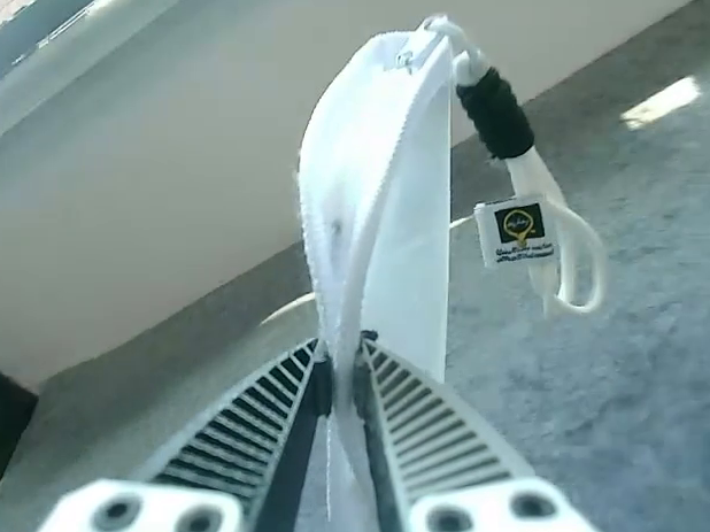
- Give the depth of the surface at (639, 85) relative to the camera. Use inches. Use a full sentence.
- The distance from the camera to the surface at (639, 85) is 18.6 inches.
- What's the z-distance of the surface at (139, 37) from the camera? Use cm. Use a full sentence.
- The camera is separated from the surface at (139, 37) by 38.1 centimeters.
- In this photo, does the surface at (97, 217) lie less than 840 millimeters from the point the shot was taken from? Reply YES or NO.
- YES.
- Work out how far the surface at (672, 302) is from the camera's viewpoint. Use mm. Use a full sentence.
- The range from the camera to the surface at (672, 302) is 301 millimeters.
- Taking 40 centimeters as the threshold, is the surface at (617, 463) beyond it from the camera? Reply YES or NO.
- NO.
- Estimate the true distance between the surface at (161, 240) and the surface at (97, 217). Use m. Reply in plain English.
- Straight-line distance, the surface at (161, 240) to the surface at (97, 217): 0.060 meters.
